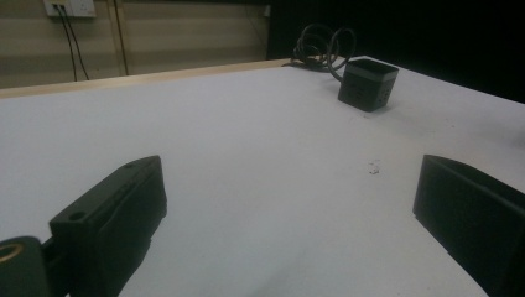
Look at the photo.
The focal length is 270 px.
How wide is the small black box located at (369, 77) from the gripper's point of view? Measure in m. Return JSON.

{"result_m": 0.073}

